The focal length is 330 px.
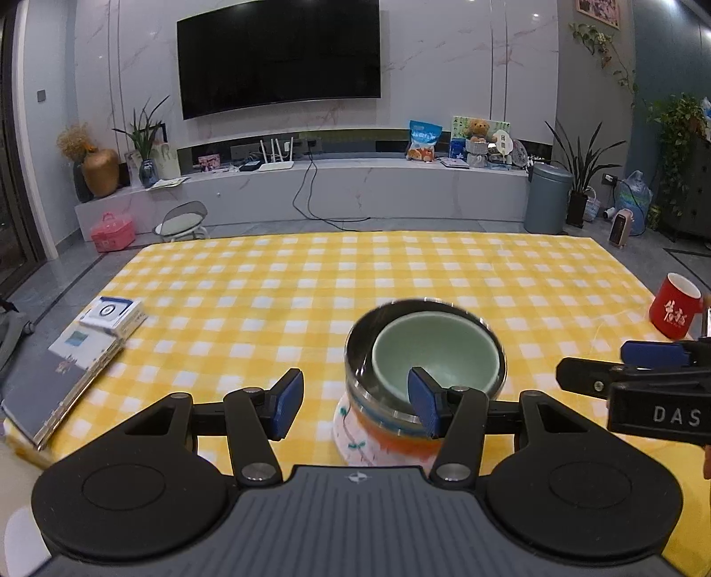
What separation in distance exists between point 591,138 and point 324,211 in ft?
5.996

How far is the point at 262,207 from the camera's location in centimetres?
176.5

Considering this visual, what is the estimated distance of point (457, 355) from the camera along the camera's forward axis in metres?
0.240

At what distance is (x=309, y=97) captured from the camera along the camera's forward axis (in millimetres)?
1570

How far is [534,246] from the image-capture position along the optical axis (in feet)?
2.098

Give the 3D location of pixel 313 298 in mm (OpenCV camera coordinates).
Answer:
(-63, 3, 494)

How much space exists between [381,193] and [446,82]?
0.794 m

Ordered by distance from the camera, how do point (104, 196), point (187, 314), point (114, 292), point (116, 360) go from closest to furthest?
1. point (116, 360)
2. point (187, 314)
3. point (114, 292)
4. point (104, 196)

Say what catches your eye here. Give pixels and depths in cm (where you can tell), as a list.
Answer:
- yellow checked tablecloth (311, 284): 52.6 cm
- pale green bowl (433, 355): 24.4 cm
- white patterned plate (351, 431)
- orange bowl (391, 437)
- steel bowl (360, 360): 22.8 cm
- white box (111, 313): 41.5 cm

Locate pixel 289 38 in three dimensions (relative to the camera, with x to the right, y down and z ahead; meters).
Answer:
(-0.357, -1.385, 1.356)

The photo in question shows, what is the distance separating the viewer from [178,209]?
136.8cm

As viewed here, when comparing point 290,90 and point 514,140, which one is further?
point 514,140

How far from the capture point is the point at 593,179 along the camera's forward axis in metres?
1.836

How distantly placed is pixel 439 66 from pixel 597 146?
3.806 ft

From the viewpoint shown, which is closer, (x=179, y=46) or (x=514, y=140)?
(x=179, y=46)

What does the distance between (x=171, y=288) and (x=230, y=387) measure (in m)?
0.285

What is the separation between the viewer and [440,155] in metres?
1.842

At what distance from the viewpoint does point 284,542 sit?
0.041 meters
